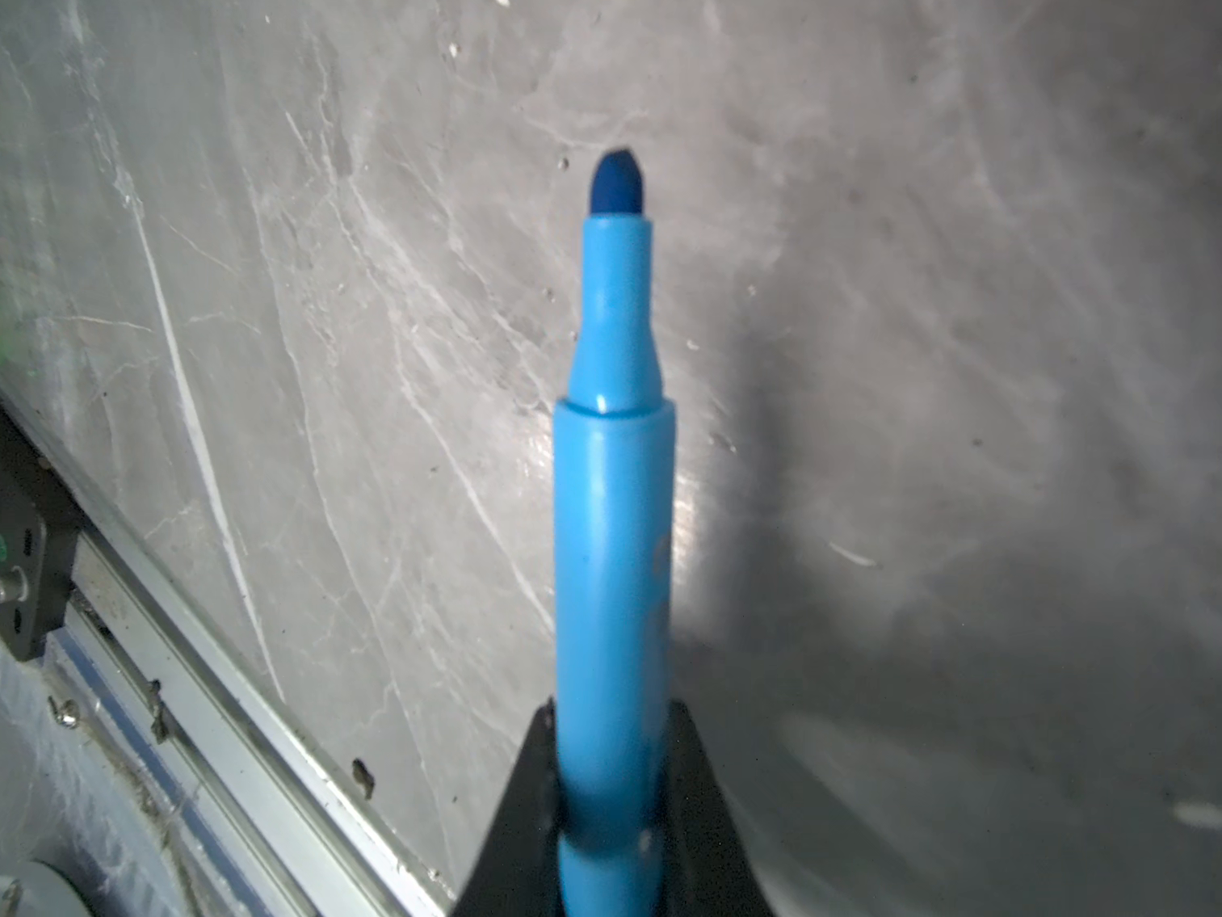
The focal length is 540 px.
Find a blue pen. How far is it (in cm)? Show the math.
Position in the image: (605, 561)
Endpoints: (555, 536), (669, 536)
Apparent span = 669 − 555 = 114 px
Real span ≈ 1.3 cm
Depth = focal length × real span / apparent span = 540 × 1.3 / 114 = 6.2 cm
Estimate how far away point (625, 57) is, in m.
0.10
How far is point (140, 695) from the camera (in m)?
0.19
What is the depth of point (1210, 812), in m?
0.07
